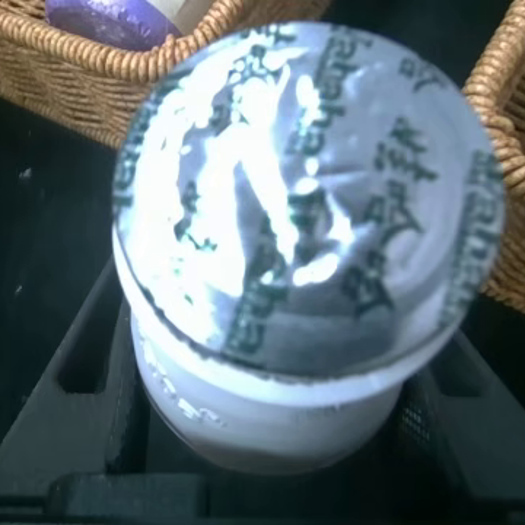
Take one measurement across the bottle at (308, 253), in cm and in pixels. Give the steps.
Real size ≈ 4.7 cm
Opposite edges: (136, 116), (435, 354)
Size in pixels = √((435 − 136)² + (354 − 116)²) = 382 px
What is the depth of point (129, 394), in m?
0.08
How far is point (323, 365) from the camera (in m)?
0.05
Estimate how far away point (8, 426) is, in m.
0.18
